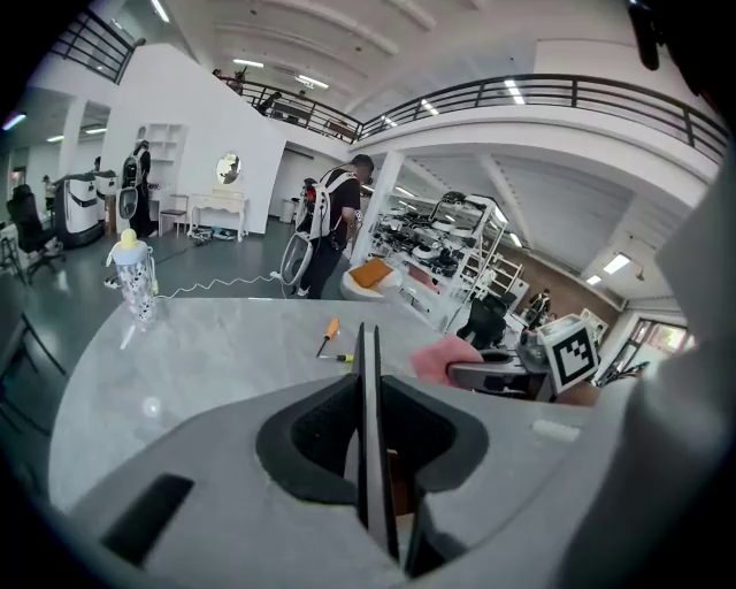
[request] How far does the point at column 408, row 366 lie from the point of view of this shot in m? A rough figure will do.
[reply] It's 0.5 metres away.
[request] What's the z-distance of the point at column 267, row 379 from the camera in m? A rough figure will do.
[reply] The depth is 0.3 metres.
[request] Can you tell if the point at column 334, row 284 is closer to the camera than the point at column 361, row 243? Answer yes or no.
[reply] Yes
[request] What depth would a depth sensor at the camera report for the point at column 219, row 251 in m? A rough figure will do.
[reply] 2.1 metres from the camera.
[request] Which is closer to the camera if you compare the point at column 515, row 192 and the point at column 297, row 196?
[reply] The point at column 515, row 192 is closer to the camera.
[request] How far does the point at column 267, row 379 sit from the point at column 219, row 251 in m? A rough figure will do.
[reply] ~2.8 metres
